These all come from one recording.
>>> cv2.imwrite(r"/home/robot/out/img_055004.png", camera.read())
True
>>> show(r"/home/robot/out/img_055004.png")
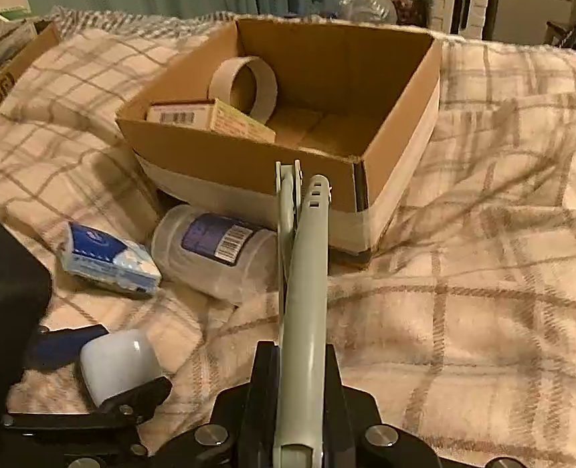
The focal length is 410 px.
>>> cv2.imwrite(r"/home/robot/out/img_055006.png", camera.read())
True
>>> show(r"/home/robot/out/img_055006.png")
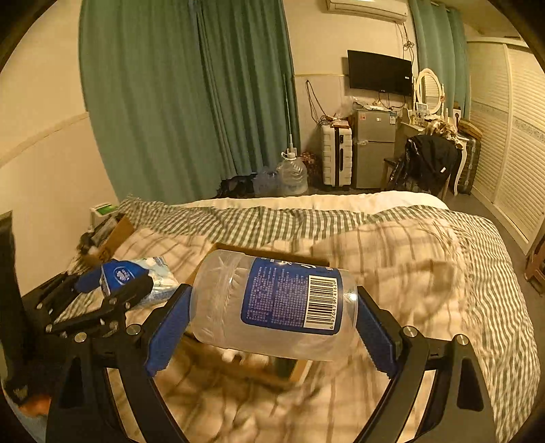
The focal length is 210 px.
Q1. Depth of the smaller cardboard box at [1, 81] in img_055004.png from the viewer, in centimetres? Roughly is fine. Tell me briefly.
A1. The camera is 53 centimeters from the smaller cardboard box at [1, 81] in img_055004.png.

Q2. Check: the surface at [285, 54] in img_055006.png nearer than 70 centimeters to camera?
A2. No

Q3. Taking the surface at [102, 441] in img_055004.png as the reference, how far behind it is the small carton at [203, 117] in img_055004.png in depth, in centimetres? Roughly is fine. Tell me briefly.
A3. 15 centimeters behind.

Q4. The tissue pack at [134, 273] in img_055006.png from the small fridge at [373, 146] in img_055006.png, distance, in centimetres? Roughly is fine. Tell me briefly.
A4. Roughly 200 centimeters.

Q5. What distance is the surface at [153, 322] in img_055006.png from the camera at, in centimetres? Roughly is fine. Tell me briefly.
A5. Depth: 7 centimeters.

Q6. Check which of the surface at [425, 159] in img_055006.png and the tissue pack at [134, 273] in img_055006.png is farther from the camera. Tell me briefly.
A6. The surface at [425, 159] in img_055006.png is further.

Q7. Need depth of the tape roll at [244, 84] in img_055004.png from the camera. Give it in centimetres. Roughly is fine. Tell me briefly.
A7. The tape roll at [244, 84] in img_055004.png sits about 42 centimeters away.

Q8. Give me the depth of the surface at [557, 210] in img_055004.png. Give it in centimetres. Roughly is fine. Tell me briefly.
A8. It's 25 centimeters away.

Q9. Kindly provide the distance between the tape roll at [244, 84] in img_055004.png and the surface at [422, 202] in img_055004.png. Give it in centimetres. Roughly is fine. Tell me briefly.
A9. Roughly 23 centimeters.

